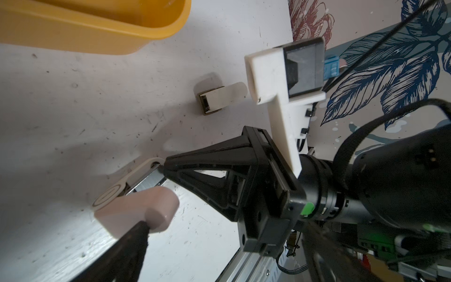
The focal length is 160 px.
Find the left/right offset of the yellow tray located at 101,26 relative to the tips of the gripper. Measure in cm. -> left: 6.3
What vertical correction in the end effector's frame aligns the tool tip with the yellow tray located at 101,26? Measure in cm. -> up: 9.9
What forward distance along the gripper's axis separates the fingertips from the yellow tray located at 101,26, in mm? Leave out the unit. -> 37
